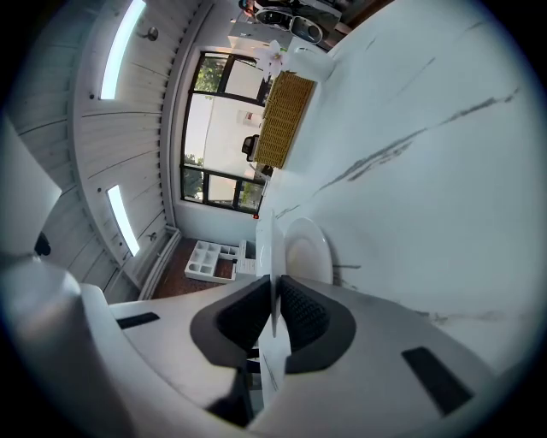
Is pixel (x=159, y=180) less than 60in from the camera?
No

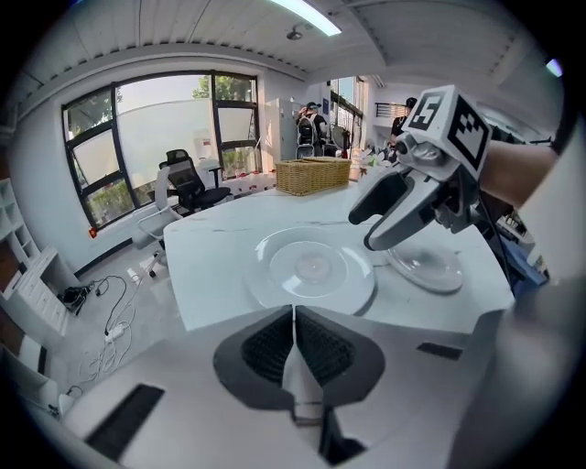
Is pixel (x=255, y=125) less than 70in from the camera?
No

